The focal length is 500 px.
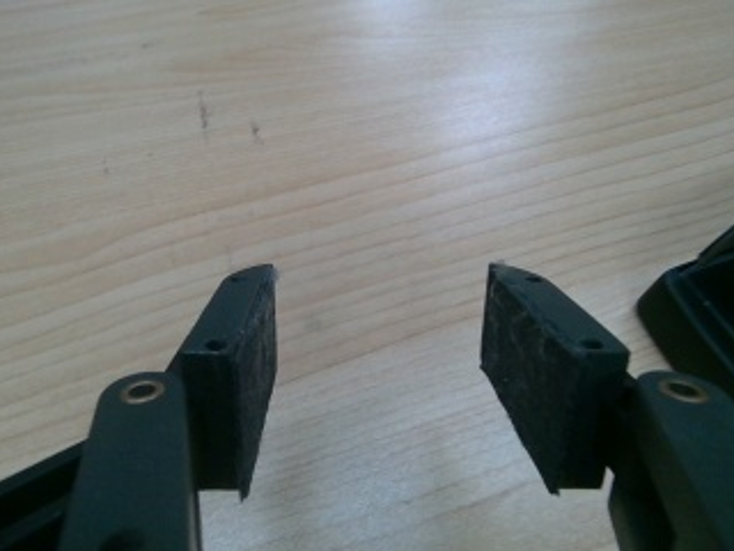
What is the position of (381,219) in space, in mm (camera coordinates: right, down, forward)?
(5, -20, 182)

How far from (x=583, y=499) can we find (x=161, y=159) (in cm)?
18.8

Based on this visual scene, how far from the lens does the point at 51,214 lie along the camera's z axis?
0.181 m

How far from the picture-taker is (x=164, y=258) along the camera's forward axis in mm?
169

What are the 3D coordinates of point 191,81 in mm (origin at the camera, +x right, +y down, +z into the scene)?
(-85, -94, 235)

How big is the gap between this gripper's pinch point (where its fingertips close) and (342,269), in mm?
56

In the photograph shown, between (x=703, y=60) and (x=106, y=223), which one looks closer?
(x=106, y=223)

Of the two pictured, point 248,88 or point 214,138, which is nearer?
point 214,138

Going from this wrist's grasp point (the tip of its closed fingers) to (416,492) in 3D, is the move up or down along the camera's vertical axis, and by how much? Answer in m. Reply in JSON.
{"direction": "down", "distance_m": 0.047}

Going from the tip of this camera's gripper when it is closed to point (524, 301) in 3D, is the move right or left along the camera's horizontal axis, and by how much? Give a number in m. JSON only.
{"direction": "right", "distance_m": 0.026}

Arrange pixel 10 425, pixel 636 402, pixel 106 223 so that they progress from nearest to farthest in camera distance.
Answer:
pixel 636 402 < pixel 10 425 < pixel 106 223

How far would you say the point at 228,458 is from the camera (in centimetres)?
7.4

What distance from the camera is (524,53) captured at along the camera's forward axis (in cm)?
25.1

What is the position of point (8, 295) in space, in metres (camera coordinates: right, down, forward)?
(-0.121, 0.007, 0.158)

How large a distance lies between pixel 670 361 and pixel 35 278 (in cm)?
20.3

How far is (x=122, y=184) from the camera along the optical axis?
0.192 meters

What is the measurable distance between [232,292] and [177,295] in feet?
0.259

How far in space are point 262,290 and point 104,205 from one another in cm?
12.5

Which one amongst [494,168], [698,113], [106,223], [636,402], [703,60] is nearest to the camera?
[636,402]

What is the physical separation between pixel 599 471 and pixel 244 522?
8.3 centimetres

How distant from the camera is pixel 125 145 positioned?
0.206 metres

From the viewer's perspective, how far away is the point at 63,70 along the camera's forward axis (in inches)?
9.49

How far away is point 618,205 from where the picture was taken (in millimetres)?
188

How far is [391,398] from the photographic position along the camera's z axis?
0.461 feet

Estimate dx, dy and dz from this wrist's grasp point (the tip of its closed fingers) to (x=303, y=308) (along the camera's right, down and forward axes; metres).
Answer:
(-0.022, 0.003, 0.044)

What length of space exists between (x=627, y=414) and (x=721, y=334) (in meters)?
0.087

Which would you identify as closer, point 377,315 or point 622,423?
point 622,423
